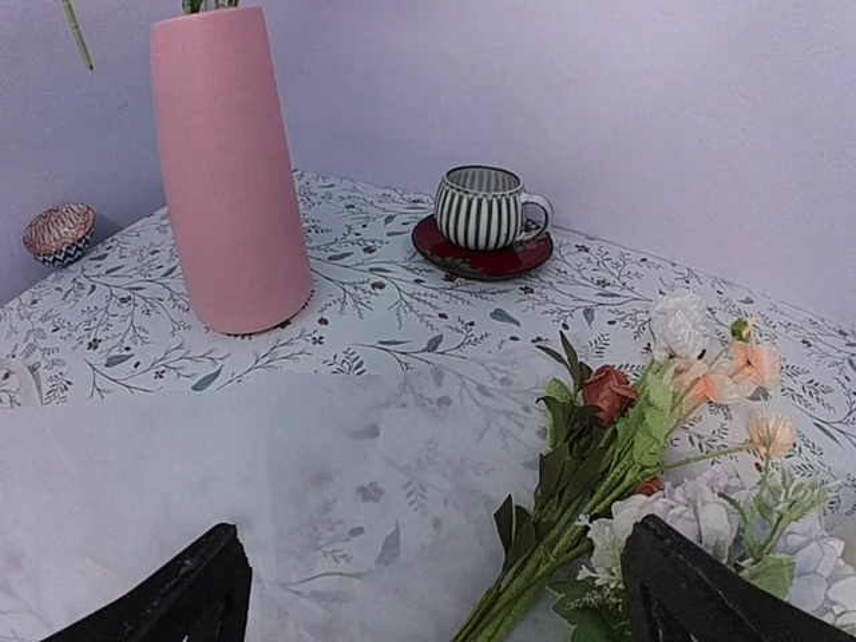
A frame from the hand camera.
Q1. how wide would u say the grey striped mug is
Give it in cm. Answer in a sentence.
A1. Side to side, the width of the grey striped mug is about 12.3cm.

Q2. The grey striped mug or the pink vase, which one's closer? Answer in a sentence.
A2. Comparing the pink vase and the grey striped mug, the smaller distance from the camera belongs to the pink vase.

